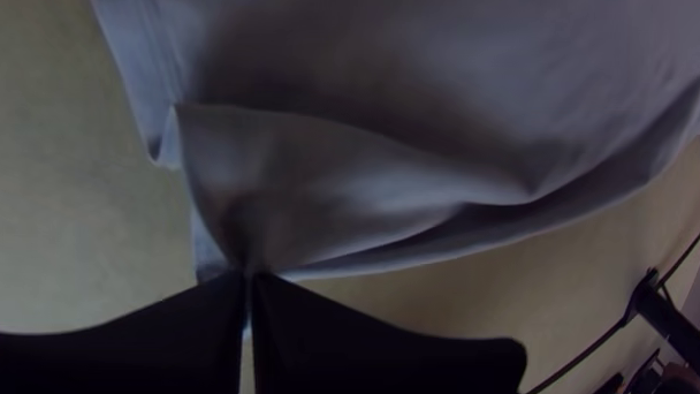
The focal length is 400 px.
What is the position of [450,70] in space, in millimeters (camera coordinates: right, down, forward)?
(39, -45, 140)

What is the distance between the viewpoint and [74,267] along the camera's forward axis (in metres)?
0.125

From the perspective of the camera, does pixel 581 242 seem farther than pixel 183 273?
Yes

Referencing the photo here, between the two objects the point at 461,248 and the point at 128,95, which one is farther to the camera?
the point at 461,248

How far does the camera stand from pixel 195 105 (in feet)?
0.364

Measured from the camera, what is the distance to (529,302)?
0.732 feet

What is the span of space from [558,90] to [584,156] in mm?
42

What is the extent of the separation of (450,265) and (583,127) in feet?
0.311

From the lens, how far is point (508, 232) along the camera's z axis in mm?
181

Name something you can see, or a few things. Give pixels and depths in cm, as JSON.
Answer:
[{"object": "t-shirt", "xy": [411, 8], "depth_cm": 12.5}]

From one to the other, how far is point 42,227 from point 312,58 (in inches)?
4.59

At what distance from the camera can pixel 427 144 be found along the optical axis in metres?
0.148

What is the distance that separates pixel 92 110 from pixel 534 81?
17.2 cm

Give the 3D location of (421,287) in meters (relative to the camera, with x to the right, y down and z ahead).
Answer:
(0.035, 0.043, 0.185)

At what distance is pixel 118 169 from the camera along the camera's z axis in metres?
0.118

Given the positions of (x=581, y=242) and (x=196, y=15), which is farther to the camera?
(x=581, y=242)

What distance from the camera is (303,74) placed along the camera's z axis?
122mm

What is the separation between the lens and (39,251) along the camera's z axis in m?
0.118
